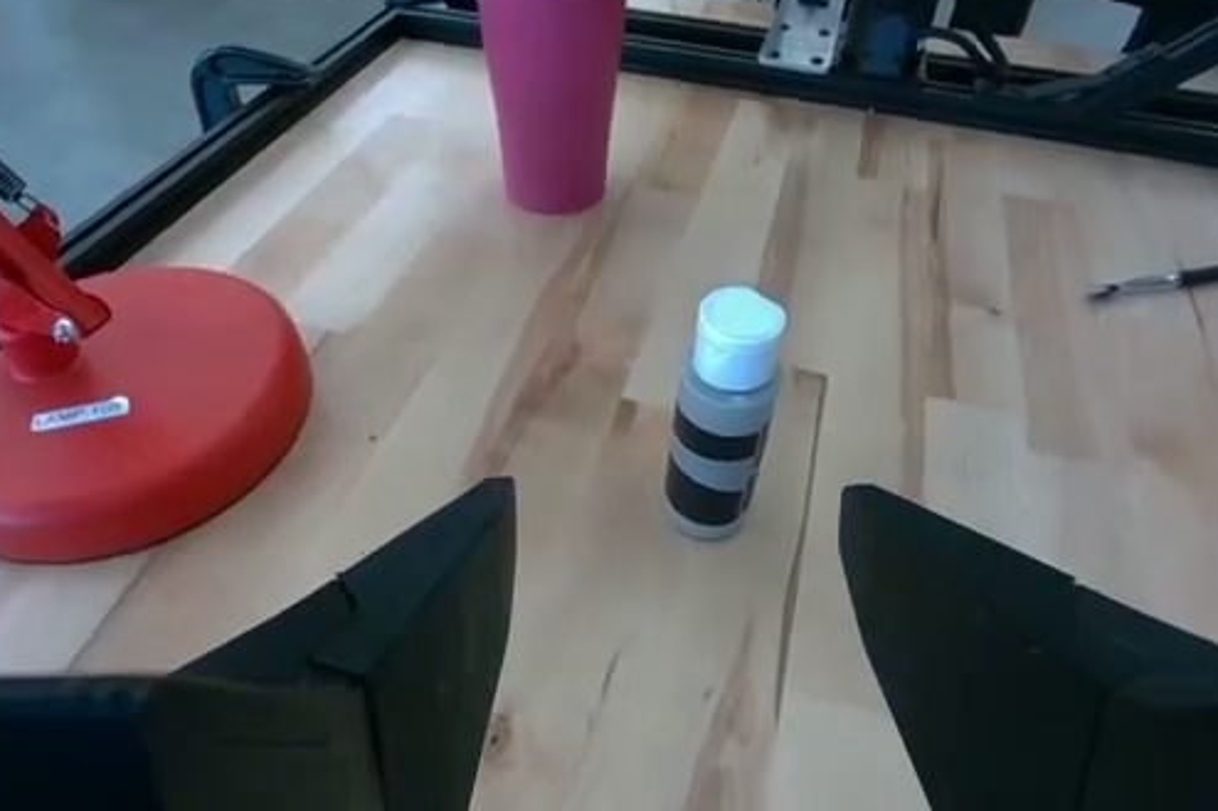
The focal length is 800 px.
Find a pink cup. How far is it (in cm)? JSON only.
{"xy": [551, 72], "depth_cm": 40.1}
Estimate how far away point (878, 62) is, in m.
0.552
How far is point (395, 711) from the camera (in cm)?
6.4
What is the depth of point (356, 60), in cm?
57.4
